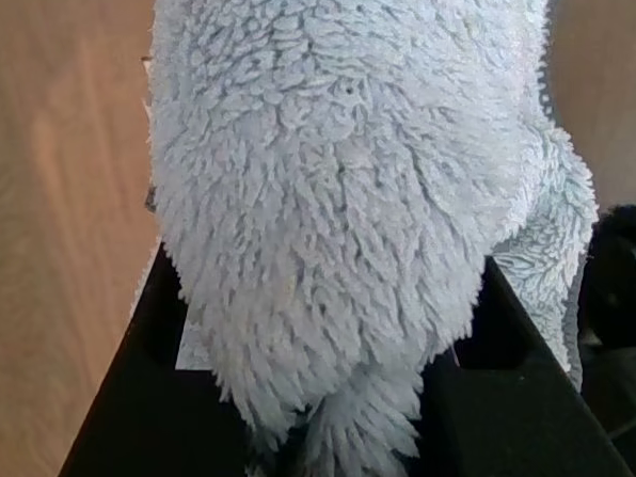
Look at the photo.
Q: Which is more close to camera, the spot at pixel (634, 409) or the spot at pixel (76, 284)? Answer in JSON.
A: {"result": "spot at pixel (634, 409)"}
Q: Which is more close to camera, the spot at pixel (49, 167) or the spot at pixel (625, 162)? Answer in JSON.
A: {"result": "spot at pixel (49, 167)"}
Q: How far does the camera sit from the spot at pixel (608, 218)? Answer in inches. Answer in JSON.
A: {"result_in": 22.7}
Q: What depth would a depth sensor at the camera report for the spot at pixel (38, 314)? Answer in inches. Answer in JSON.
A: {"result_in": 22.5}
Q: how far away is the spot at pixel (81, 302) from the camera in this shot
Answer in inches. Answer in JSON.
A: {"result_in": 22.5}
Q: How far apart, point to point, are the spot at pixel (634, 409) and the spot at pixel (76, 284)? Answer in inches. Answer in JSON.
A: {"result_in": 15.9}
